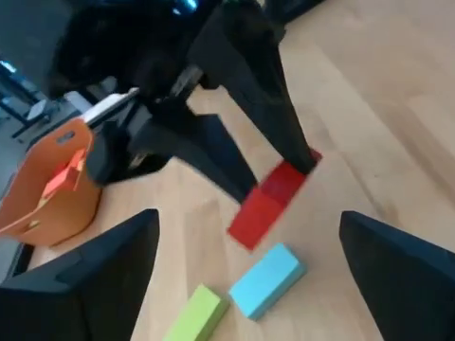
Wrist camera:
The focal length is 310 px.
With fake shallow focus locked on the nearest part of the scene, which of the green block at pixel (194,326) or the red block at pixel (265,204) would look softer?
The green block.
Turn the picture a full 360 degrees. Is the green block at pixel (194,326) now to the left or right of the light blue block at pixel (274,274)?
Left.
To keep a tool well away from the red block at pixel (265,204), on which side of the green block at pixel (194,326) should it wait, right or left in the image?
Left.
